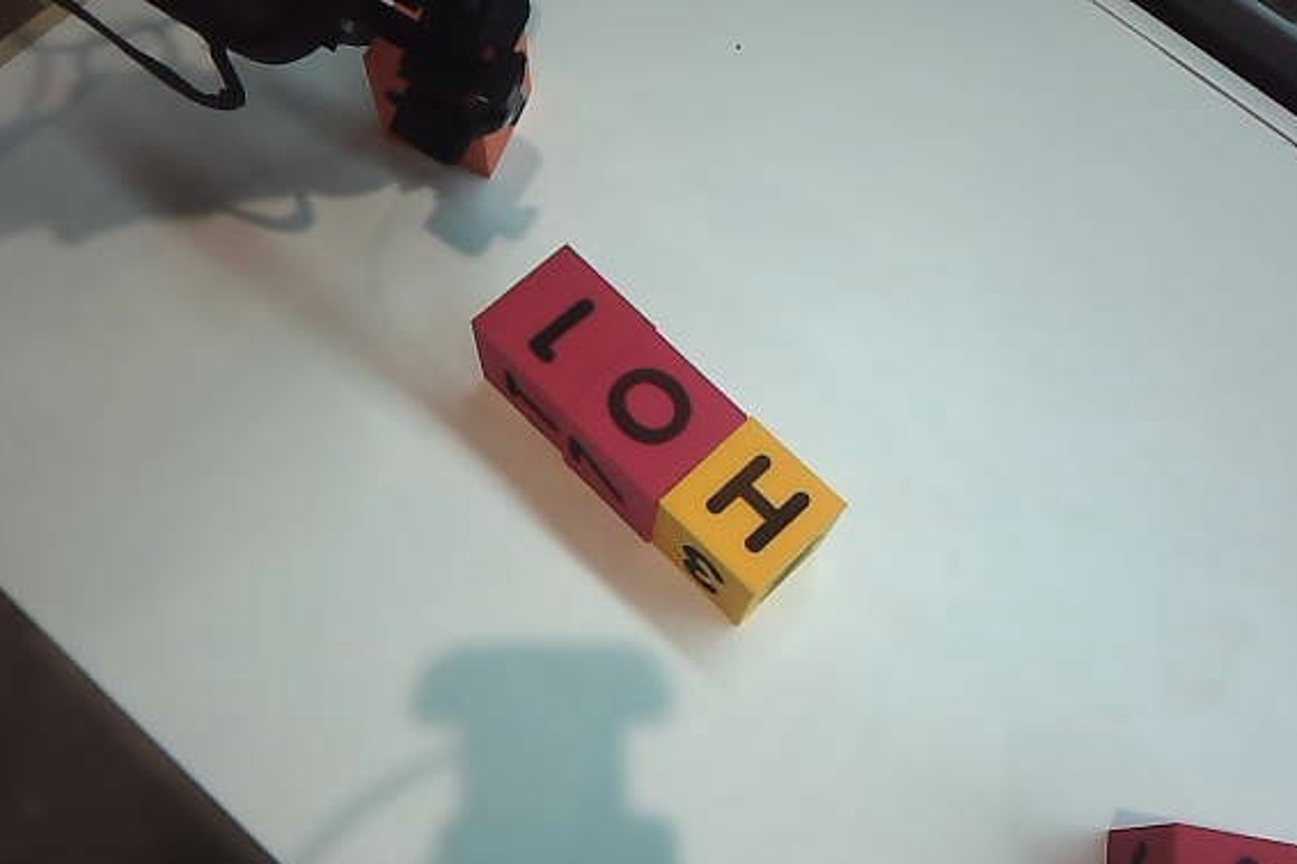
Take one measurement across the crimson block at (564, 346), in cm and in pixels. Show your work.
Physical size ≈ 4.6 cm
Opposite edges: (509, 292), (595, 377)
Size in the image = √((595 - 509)² + (377 - 292)²) = 121 px
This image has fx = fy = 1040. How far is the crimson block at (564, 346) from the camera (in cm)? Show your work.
Distance = focal length × physical size / size in the image = 1040 × 4.6 / 121 = 39.5 cm
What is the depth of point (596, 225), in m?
0.47
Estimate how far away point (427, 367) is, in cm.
44.2
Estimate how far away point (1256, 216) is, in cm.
49.2
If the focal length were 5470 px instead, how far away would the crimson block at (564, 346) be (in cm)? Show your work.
Distance = focal length × physical size / size in the image = 5470 × 4.6 / 121 = 208.0 cm
